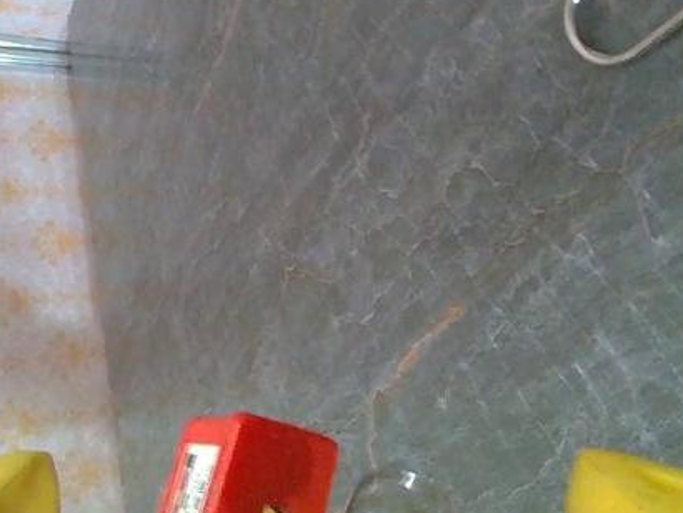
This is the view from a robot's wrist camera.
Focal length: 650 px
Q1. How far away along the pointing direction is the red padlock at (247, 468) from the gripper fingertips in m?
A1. 0.012 meters

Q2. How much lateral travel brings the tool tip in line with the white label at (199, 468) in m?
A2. 0.021 meters to the left

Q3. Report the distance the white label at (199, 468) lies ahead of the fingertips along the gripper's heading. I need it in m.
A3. 0.022 meters

